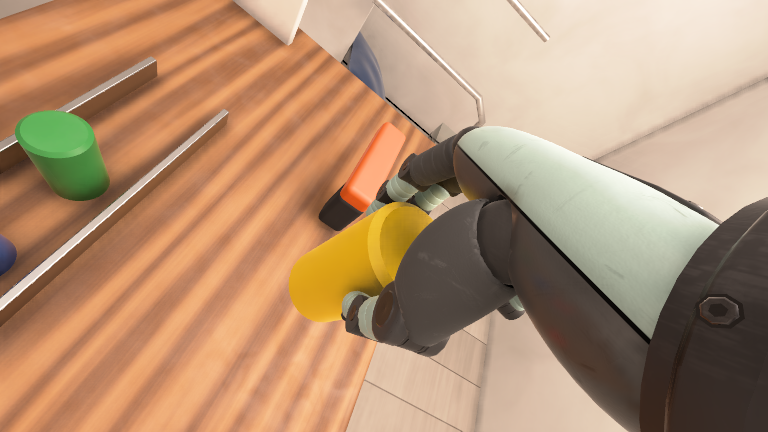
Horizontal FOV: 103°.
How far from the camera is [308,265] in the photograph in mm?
202

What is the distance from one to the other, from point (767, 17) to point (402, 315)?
2.019 meters

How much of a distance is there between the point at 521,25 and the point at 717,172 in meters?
1.049

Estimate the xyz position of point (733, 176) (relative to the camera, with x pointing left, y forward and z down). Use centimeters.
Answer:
(-137.4, 120.8, -15.5)

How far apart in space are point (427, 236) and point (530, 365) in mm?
1651

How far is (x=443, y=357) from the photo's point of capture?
1.525 meters

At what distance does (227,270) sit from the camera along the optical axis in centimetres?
44.4

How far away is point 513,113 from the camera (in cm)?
182.6

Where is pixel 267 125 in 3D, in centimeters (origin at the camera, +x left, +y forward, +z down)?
(21.5, 56.8, -16.7)

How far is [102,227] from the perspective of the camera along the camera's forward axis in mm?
369

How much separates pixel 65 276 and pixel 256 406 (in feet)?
0.895

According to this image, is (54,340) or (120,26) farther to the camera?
(120,26)

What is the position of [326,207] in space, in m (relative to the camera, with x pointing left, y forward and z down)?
(0.095, 0.509, -0.014)

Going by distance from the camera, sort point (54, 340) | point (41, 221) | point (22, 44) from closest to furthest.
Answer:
point (54, 340), point (41, 221), point (22, 44)

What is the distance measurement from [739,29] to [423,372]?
1957 millimetres

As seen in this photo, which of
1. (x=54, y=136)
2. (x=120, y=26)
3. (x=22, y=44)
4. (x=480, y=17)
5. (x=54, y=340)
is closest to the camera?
(x=54, y=136)

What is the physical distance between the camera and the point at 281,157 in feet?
1.833

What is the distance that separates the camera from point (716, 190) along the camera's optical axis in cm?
122.8

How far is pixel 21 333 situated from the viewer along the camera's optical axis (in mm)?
320

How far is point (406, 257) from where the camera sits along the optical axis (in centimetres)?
9.3

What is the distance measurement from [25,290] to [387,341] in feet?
1.383

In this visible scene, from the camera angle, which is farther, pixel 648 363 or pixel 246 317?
pixel 246 317

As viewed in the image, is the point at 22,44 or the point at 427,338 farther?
the point at 22,44
